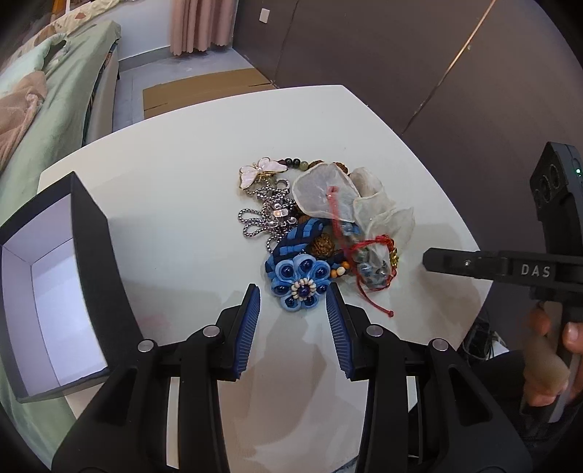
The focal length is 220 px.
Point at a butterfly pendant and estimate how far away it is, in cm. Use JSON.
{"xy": [266, 166], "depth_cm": 17.7}
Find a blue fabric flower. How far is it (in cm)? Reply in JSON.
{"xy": [300, 279], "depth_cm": 13.4}
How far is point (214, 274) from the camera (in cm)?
14.2
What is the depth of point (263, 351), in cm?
12.7
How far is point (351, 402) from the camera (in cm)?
12.1
